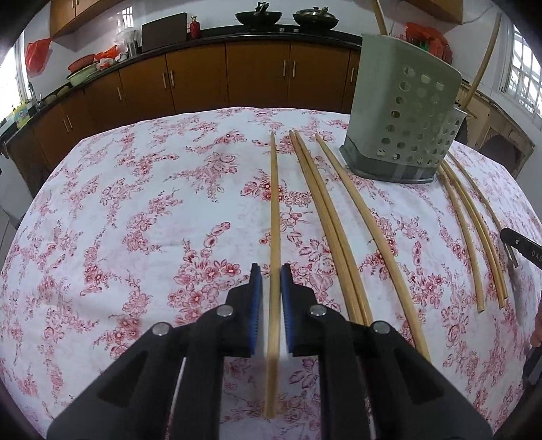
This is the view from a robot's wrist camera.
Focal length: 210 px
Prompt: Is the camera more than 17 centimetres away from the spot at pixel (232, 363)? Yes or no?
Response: no

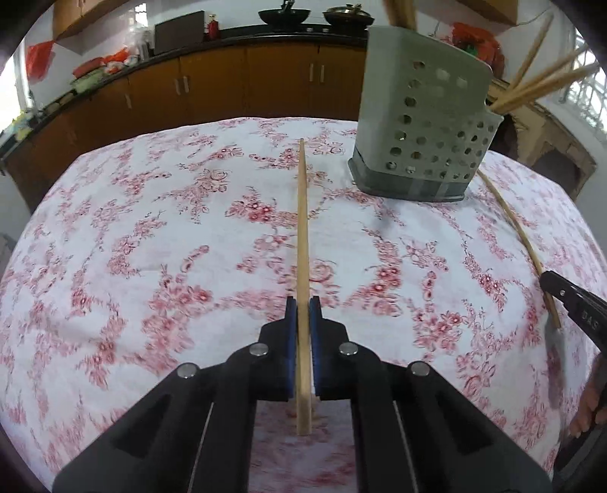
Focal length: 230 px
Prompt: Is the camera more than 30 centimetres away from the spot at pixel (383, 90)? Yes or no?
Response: no

